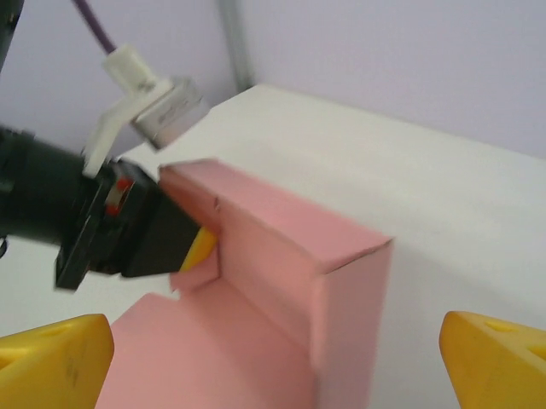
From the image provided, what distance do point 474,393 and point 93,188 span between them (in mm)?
183

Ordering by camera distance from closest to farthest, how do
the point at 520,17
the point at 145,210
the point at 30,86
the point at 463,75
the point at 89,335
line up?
1. the point at 89,335
2. the point at 145,210
3. the point at 520,17
4. the point at 463,75
5. the point at 30,86

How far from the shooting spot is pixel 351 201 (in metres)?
0.46

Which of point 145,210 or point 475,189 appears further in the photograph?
point 475,189

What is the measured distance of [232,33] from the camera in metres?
0.75

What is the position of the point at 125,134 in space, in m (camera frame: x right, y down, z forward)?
(-0.305, -0.143, 0.678)

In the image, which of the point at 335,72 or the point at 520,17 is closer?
the point at 520,17

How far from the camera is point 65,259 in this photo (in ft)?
0.55

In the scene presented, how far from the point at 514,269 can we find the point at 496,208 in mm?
96

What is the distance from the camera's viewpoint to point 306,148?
57.4cm

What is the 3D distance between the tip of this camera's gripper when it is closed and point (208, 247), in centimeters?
14.4

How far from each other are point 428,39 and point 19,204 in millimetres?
531

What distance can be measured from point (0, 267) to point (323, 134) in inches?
21.04

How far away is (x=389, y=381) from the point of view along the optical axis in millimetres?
281

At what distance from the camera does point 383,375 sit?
28.6 centimetres

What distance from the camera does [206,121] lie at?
712 millimetres

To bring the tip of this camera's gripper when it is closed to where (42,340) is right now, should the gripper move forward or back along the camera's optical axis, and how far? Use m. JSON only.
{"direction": "back", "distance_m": 0.018}

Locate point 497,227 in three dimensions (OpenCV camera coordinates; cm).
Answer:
(26.3, 2.7, 38.9)

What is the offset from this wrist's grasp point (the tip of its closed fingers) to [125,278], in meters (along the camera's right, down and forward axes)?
(-0.087, 0.007, 0.098)

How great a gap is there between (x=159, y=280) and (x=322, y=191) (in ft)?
0.82

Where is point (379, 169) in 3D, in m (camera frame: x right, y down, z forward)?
(0.158, -0.053, 0.504)

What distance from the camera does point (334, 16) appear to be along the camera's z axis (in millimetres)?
570

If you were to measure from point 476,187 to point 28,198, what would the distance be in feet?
1.58

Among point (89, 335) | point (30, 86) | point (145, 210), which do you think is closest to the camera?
point (89, 335)

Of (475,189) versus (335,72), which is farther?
(335,72)

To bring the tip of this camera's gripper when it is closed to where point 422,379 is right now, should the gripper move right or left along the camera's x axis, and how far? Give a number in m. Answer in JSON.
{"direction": "right", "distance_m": 0.124}

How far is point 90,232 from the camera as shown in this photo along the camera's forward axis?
0.17 metres
